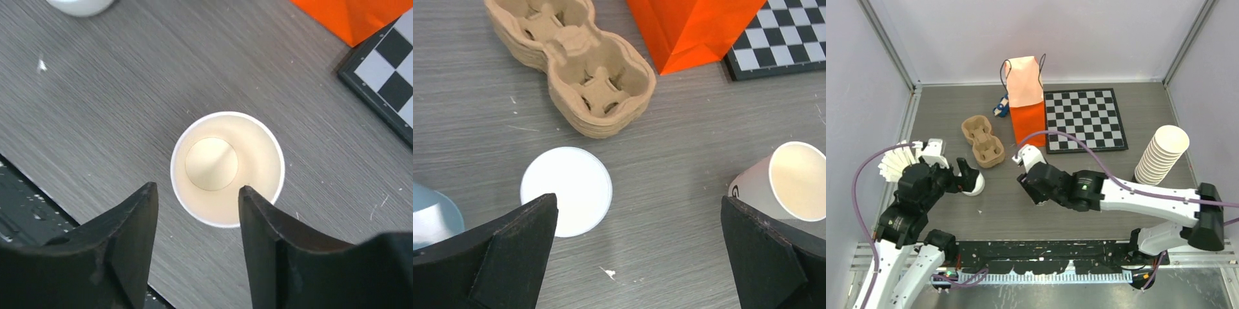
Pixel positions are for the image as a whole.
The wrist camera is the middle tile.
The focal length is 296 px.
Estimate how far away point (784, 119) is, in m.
0.472
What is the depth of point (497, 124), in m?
0.358
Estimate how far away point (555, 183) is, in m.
0.296
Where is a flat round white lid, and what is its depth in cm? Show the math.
Pixel: (566, 190)
Edge pixels: (535, 158), (601, 220)
Apparent size = sqrt((601 - 535)^2 + (220 - 158)^2) = 91 px
Actual size: about 9.3 cm
Depth = focal length * actual size / apparent size = 296 * 9.3 / 91 = 30.3 cm
